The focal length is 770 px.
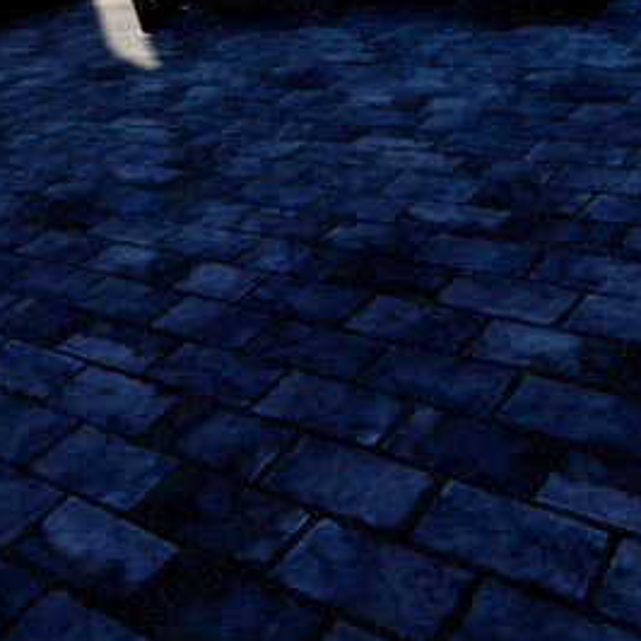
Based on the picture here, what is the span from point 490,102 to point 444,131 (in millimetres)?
329

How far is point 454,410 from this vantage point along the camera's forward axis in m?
1.70

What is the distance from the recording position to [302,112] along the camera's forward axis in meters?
3.72

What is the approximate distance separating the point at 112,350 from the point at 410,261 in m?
0.89

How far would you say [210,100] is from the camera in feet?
13.7

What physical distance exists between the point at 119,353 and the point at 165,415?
38cm

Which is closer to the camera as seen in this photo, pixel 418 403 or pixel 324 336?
pixel 418 403

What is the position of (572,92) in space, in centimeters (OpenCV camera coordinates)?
(106, -93, 324)

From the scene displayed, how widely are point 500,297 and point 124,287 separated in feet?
3.98

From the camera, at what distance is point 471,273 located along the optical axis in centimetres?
219

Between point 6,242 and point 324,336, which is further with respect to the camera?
point 6,242

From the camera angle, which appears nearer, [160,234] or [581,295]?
[581,295]

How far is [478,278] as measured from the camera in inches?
85.2

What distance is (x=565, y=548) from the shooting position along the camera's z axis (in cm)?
131

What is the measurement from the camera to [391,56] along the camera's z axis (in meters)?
4.20

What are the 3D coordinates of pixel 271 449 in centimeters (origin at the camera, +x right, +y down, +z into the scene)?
(-10, 30, 174)

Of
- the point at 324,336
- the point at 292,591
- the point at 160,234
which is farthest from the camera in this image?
the point at 160,234

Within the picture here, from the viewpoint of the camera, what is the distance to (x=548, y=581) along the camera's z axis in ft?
4.14

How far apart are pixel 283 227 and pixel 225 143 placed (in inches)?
39.5

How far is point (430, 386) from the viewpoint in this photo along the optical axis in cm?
180

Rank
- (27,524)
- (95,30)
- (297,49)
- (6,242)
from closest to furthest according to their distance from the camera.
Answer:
(27,524), (6,242), (297,49), (95,30)

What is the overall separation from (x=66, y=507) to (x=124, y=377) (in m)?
0.47

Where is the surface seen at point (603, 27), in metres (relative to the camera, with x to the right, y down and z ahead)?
(1.43, -1.45, 3.92)
